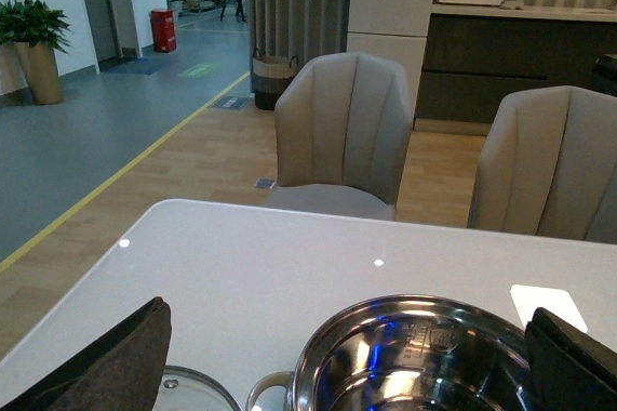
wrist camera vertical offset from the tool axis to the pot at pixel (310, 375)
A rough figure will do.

The tool-frame vertical offset from the gripper line to the pot at pixel (310, 375) comes out to 21cm down.

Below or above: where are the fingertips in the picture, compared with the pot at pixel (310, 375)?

In the picture, the fingertips are above the pot at pixel (310, 375).

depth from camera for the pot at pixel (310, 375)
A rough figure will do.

The depth of the pot at pixel (310, 375) is 35cm.

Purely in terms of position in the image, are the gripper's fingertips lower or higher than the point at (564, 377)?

In the image, the gripper's fingertips appear higher than the point at (564, 377).

